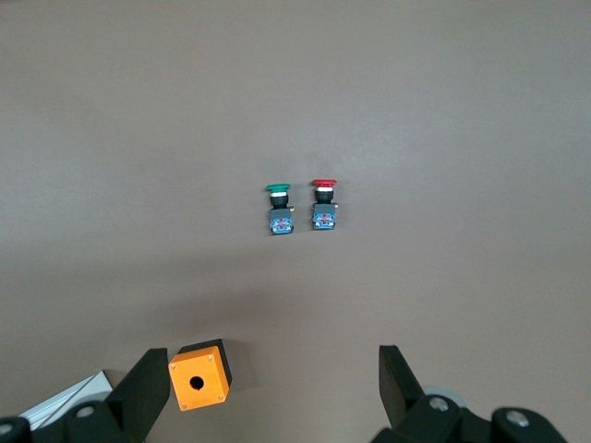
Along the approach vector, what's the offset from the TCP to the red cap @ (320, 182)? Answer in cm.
40.1cm
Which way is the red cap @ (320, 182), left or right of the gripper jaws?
Right
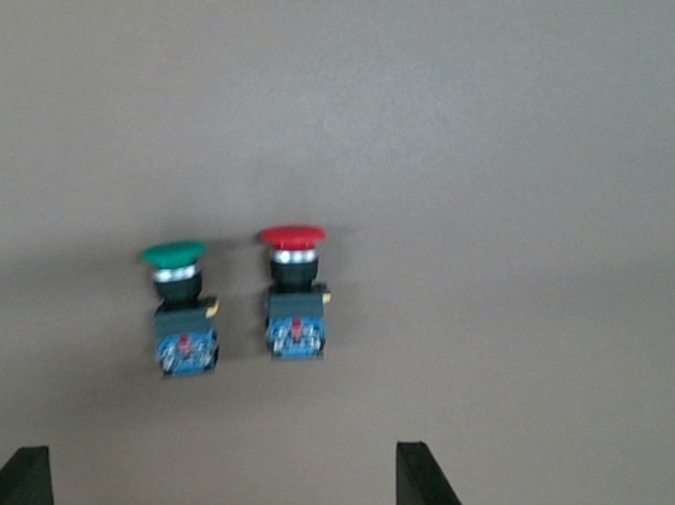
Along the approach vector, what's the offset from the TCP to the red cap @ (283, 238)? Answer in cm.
18.7cm
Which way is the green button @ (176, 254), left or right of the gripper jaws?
Left
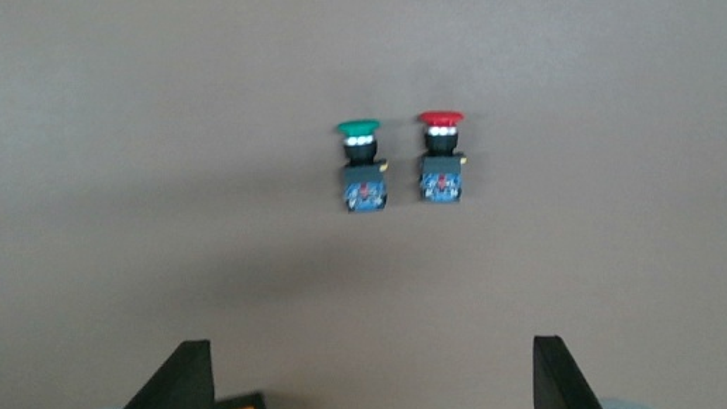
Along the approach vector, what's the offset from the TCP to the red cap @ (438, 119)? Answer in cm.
31.4cm
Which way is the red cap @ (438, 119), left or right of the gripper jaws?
Right
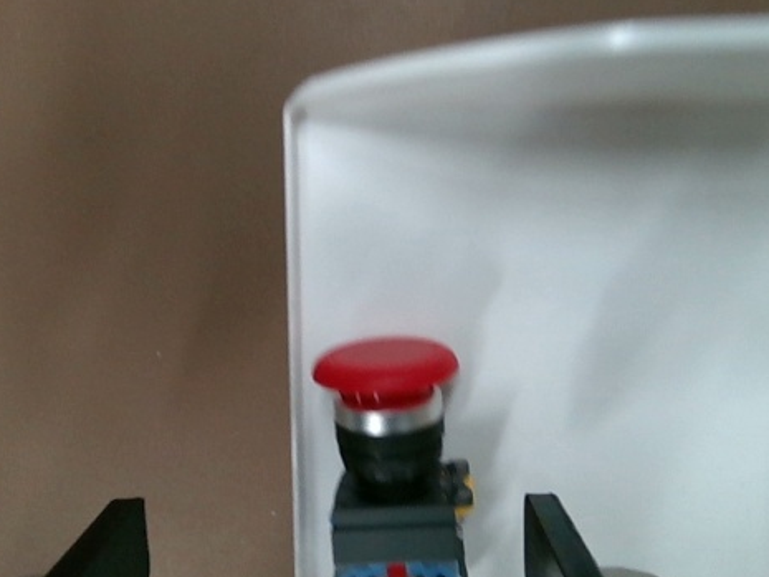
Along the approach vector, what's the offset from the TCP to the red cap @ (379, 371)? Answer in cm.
5.9cm
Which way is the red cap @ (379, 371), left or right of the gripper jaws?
Right
